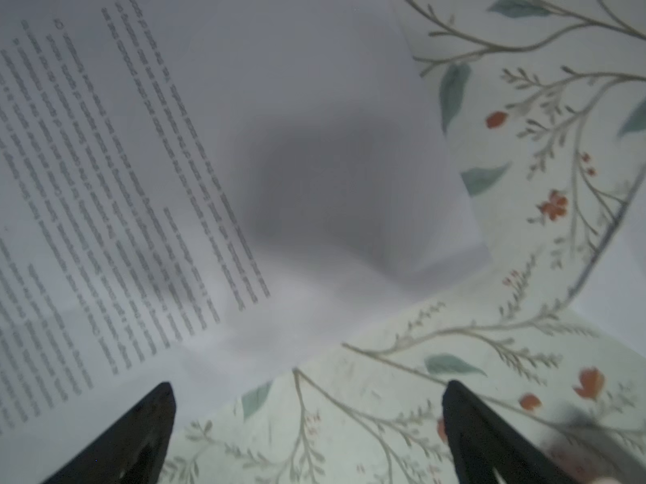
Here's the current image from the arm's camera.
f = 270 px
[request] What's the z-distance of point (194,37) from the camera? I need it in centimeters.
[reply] approximately 11.7 cm
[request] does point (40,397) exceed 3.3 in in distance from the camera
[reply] yes
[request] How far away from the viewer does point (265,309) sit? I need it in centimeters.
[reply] approximately 12.7 cm
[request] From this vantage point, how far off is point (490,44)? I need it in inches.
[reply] approximately 5.2 in
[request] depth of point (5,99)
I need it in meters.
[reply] approximately 0.110 m
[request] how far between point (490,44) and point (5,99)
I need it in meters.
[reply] approximately 0.218 m
